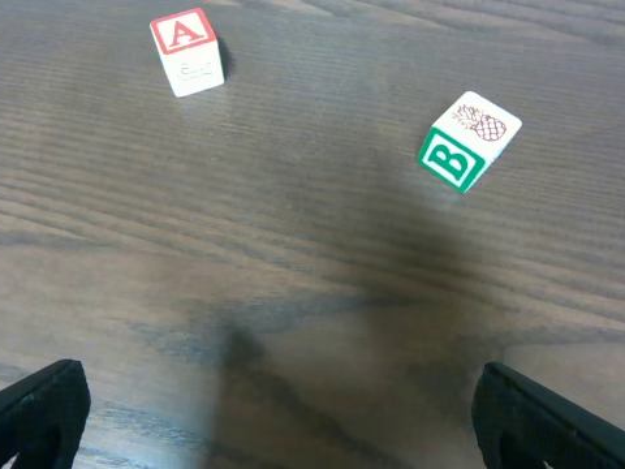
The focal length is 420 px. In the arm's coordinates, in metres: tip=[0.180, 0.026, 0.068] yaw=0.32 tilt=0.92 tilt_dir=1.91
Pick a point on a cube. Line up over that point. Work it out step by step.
Cube: at (474, 129)
Going straight down, the gripper lands at: (277, 411)
Error right in the image ~ 0.090 m
Error up in the image ~ 0.118 m
Image right, in the arm's axes = (cos(yaw), sin(yaw)) = (cos(0.32), sin(0.32)) = (0.949, 0.315)
Image up, in the arm's axes = (-sin(yaw), cos(yaw)) = (-0.315, 0.949)
Move = error right * image right + error up * image up = 0.090 * (0.949, 0.315) + 0.118 * (-0.315, 0.949) = (0.048, 0.140) m
New position = tip + move = (0.180, 0.026) + (0.048, 0.140) = (0.228, 0.166) m
Length of the move = sqrt(0.048**2 + 0.140**2) = 0.148 m
Lined up to begin with (within 0.02 m)? 0.148 >= 0.02, so no
